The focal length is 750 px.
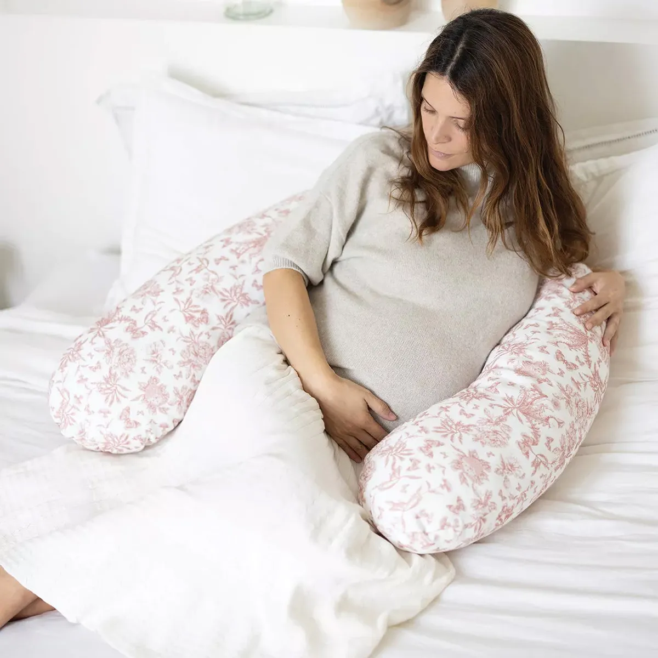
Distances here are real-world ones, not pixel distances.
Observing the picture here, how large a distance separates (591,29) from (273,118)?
26.0 inches

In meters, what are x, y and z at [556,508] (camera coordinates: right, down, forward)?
(0.32, 0.25, 1.06)

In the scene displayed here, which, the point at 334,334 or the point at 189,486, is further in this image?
the point at 334,334

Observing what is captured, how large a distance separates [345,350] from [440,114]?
1.23 ft

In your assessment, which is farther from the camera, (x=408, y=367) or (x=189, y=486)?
(x=408, y=367)

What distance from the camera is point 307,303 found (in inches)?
45.4

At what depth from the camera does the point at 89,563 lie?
2.92 feet

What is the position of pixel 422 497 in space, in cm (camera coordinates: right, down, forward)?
(11, 20, 91)

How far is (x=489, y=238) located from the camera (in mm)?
1217

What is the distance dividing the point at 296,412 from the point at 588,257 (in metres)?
0.68

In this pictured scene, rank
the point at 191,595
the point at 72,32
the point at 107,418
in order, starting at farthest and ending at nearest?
the point at 72,32 > the point at 107,418 > the point at 191,595

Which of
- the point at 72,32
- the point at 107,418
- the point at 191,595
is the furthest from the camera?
the point at 72,32

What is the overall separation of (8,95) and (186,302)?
87cm

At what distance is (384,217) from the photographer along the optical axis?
121 cm

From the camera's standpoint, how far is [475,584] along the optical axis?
0.94m

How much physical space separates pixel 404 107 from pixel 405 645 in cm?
98

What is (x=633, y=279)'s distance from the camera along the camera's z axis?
134 cm

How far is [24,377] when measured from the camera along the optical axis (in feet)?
4.30

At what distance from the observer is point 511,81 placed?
1091 mm

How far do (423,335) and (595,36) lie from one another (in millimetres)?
773

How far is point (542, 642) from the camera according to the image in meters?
0.87

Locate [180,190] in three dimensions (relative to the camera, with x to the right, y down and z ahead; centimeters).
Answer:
(-29, -27, 150)

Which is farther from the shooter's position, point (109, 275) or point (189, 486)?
point (109, 275)
